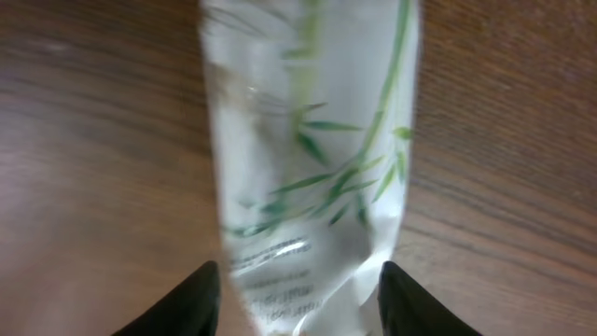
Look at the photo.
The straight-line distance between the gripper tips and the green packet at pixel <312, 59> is 0.07 meters.
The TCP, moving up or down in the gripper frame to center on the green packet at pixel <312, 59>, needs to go 0.06 meters up.
